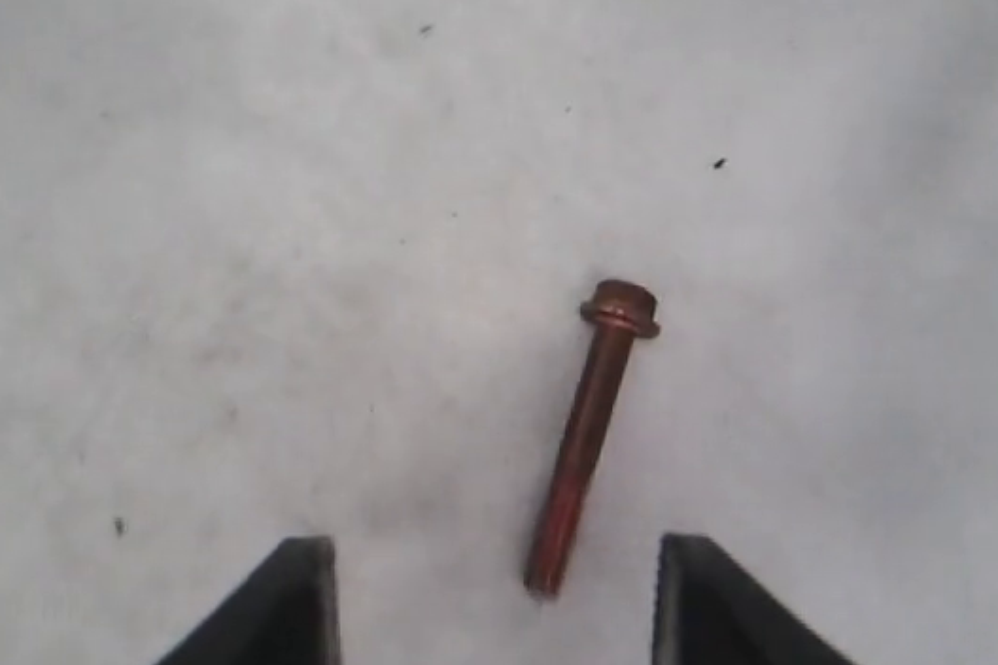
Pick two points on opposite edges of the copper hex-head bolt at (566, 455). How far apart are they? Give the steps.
True span ~ 6.8 cm
Endpoints: (529, 554), (633, 284)
Span in the image = sqrt((633 - 529)**2 + (554 - 284)**2) = 289 px
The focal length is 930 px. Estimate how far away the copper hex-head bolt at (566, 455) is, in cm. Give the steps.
Distance from the camera = focal length * true span / span in the image = 930 * 6.8 / 289 = 21.9 cm
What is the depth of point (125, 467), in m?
0.203
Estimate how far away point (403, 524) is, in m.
0.212
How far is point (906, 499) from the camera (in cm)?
23.6
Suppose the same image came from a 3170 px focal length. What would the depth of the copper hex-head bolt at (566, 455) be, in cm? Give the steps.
Distance from the camera = focal length * true span / span in the image = 3170 * 6.8 / 289 = 74.6 cm
